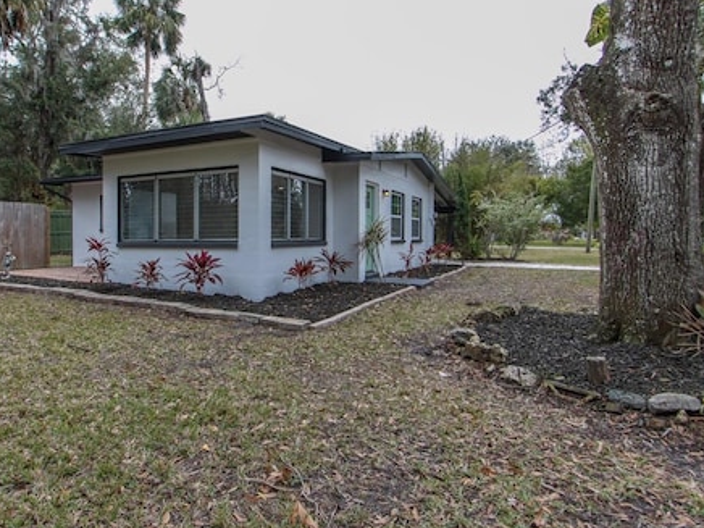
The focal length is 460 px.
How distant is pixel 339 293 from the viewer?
26.8 feet

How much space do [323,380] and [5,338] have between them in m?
3.61

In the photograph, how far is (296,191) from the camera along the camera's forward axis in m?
8.23

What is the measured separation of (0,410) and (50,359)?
1205 millimetres

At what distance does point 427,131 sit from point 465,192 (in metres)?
6.36

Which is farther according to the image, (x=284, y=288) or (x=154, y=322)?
(x=284, y=288)

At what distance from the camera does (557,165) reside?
140ft

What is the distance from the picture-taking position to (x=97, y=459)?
2.42m

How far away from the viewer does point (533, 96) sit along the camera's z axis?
18.8 metres

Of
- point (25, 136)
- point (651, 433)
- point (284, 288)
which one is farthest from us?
point (25, 136)

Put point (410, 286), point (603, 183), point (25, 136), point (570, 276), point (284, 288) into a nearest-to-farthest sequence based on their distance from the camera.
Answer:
1. point (603, 183)
2. point (284, 288)
3. point (410, 286)
4. point (570, 276)
5. point (25, 136)

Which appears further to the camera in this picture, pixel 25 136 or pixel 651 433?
pixel 25 136

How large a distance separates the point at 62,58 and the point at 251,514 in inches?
774

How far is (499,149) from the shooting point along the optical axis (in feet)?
128

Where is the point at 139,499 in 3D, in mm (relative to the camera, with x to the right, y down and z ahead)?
(-1022, 1130, 2126)

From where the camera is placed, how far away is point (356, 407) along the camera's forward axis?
3347 mm

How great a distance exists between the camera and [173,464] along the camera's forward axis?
246cm

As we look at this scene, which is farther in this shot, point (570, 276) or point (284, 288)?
point (570, 276)

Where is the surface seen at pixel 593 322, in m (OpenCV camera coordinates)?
(2.68, 0.65, 5.65)

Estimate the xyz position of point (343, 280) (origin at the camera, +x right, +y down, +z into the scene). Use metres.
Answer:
(-0.23, 0.33, 9.54)

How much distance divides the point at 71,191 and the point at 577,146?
3330 centimetres

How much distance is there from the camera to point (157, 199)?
25.8 feet

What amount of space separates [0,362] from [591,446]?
4685mm
